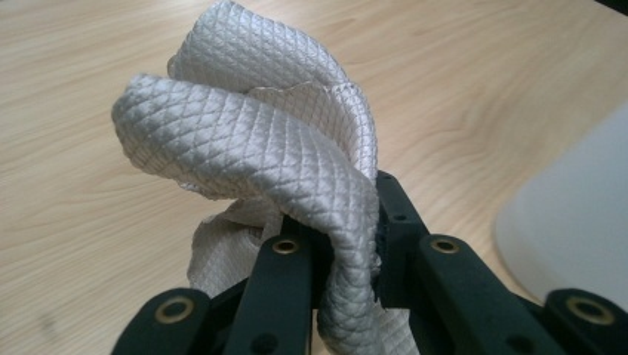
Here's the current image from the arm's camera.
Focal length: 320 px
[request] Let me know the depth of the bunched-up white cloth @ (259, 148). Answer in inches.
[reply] 3 in from the camera.
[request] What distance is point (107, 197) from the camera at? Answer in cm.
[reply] Maybe 19 cm.
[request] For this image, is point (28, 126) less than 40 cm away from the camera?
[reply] yes
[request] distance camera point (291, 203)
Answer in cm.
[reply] Looks like 7 cm.
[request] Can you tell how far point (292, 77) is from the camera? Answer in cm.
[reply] That's 8 cm.
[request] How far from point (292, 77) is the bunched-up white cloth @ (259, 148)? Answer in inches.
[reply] I'd say 1 in.
